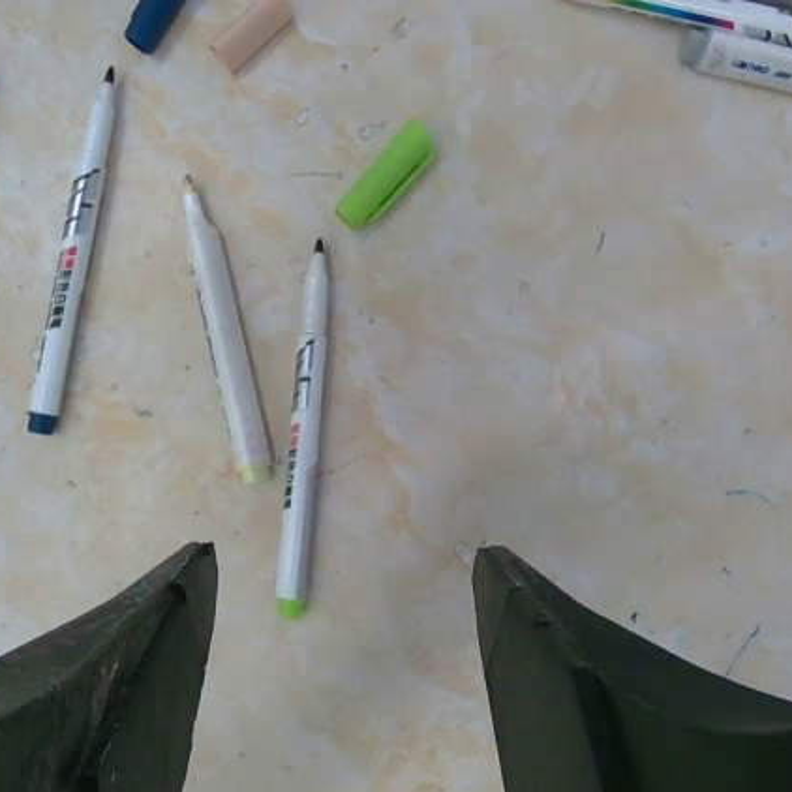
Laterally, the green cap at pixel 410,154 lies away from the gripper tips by 0.8 inches to the right.
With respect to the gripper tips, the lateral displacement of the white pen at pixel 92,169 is 3.7 inches to the left.
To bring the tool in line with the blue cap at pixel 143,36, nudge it left.
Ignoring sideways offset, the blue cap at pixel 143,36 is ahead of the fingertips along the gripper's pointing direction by 7.9 inches.
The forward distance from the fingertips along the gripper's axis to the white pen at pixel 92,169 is 6.6 inches.
